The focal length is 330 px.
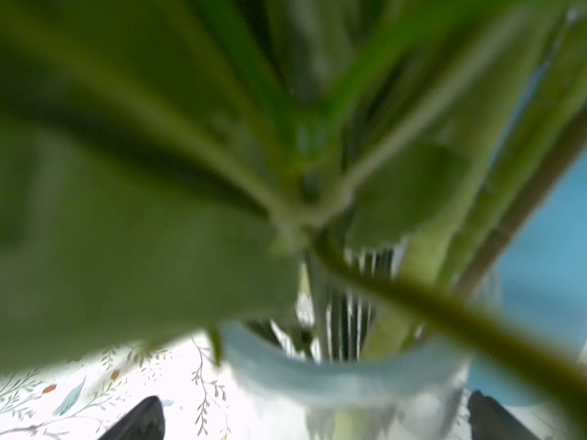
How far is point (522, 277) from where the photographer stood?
0.18 metres

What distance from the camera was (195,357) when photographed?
0.29m

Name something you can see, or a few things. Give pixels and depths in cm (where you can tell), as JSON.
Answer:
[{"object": "empty teal cylindrical vase", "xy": [578, 245], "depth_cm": 15.7}, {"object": "ribbed clear glass vase", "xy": [350, 428]}]

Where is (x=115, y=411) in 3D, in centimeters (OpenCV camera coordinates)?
(-13.3, 13.7, 26.0)

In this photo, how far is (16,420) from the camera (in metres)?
0.26

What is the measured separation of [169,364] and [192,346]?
2.2 centimetres

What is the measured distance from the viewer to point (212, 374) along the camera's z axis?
0.28 metres

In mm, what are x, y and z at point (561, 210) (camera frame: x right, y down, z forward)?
(134, -4, 153)

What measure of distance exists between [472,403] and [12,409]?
1.086 feet

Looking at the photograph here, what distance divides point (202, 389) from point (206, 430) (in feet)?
0.10

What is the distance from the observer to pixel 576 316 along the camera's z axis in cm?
18.0

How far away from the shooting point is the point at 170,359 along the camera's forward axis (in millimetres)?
291

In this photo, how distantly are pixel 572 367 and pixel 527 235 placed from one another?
144 millimetres

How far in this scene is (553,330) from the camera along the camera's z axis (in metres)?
0.18

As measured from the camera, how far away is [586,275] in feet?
0.54
